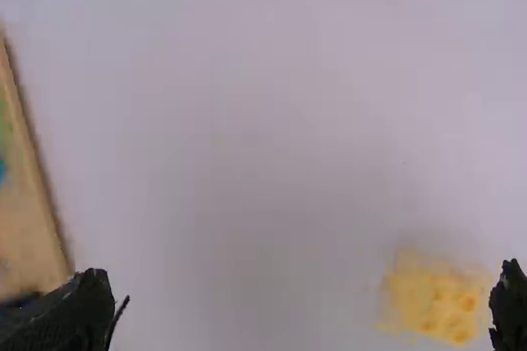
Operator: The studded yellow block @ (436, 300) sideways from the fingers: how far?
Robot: 2.8 in to the right
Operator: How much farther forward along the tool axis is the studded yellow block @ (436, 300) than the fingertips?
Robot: 2.9 in
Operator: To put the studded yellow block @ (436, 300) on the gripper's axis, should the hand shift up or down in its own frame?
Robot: down
